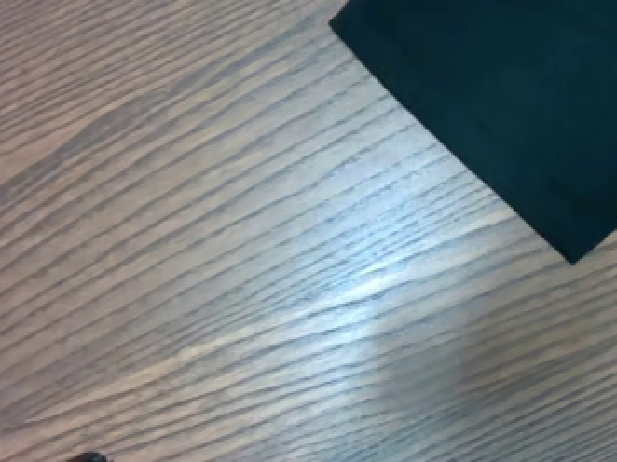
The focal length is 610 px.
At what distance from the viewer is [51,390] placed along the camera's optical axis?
30.8 cm

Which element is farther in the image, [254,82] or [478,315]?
[254,82]

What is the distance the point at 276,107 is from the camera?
0.958 feet

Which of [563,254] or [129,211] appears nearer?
[563,254]

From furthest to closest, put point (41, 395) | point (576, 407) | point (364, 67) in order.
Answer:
point (41, 395) > point (364, 67) > point (576, 407)

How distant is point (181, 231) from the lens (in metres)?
0.299

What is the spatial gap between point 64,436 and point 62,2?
21.0 centimetres

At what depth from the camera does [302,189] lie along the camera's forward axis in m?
0.287

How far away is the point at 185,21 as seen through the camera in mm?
305

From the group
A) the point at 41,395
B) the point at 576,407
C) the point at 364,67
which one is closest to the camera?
the point at 576,407

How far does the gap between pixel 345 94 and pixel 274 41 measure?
0.042 meters

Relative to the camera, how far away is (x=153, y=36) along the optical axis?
0.308 metres

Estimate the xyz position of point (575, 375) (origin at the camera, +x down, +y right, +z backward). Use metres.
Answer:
(0.064, 0.119, -0.253)

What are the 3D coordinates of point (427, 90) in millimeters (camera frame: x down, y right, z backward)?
(-64, 55, -274)

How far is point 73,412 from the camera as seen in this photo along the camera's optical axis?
0.305m

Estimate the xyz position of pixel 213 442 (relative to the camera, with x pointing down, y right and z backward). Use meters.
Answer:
(0.100, -0.044, -0.289)

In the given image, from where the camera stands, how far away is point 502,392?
260mm

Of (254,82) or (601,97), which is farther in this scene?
(254,82)

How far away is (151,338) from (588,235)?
0.682ft

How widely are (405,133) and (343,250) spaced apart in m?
0.061

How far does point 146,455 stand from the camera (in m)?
0.296

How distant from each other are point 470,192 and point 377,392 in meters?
0.101

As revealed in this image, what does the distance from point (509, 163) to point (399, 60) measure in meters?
0.068
